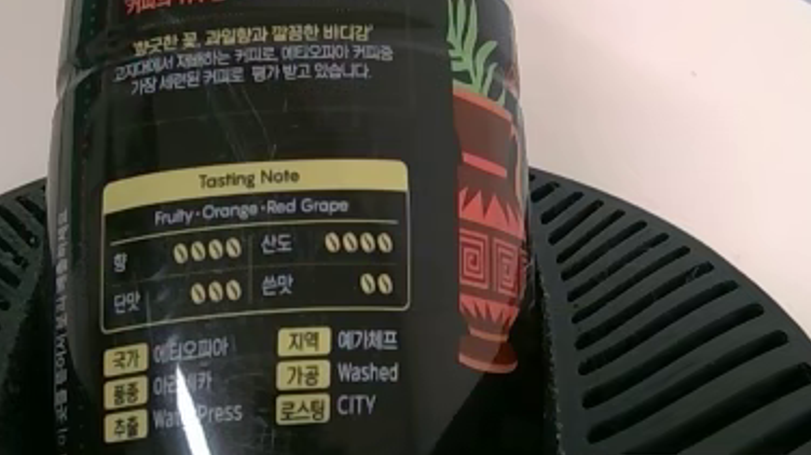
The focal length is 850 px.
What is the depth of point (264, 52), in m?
0.091
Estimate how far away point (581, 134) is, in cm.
24.2
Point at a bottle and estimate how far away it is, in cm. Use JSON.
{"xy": [296, 378], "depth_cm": 8.3}
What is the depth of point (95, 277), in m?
0.089
